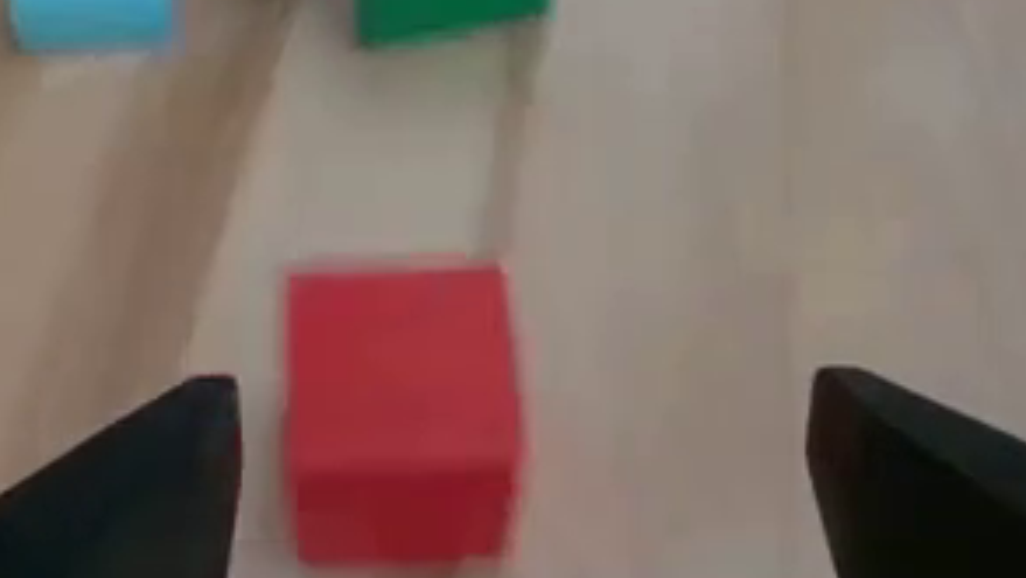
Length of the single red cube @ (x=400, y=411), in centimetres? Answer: Roughly 4.0 cm.
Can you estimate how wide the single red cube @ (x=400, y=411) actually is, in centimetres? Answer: Approximately 2.8 cm.
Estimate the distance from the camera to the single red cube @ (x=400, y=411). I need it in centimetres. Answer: That's 13.7 cm.
